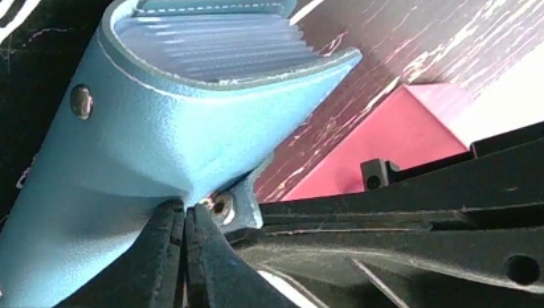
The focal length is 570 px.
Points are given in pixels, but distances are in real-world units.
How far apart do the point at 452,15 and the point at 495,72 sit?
466mm

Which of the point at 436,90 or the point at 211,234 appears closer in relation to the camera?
the point at 211,234

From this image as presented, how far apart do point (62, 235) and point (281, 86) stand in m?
0.064

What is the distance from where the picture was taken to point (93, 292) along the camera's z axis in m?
0.082

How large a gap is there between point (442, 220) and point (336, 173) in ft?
0.764

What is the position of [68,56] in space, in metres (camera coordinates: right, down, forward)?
(-0.042, -0.020, 0.112)

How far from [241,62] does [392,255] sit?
74 mm

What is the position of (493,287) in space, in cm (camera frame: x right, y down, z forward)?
(6.8, 4.1, 18.9)

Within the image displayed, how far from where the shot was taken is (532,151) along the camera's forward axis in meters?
0.182

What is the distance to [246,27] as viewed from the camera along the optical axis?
0.448 ft

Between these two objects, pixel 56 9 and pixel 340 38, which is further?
pixel 340 38

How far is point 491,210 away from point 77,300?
0.131 metres

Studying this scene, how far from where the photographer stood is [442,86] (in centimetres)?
47.4

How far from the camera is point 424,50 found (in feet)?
1.130

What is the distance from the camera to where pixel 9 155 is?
0.413 ft

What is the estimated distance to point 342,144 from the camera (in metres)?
0.403

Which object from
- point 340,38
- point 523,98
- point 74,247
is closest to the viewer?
point 74,247

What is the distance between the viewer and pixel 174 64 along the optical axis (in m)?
0.111

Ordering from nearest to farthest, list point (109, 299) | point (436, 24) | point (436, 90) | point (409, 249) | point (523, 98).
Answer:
point (109, 299) → point (409, 249) → point (436, 24) → point (436, 90) → point (523, 98)

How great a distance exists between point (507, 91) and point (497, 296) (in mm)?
745

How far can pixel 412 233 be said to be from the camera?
6.62 inches

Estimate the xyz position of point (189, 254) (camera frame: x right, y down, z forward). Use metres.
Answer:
(-0.015, 0.018, 0.103)
